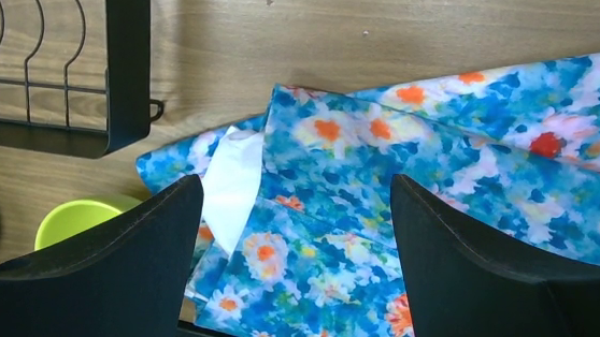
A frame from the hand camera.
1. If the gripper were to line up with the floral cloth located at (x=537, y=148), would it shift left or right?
The floral cloth located at (x=537, y=148)? right.
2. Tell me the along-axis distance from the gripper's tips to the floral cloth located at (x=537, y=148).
About 8.7 centimeters along the axis.
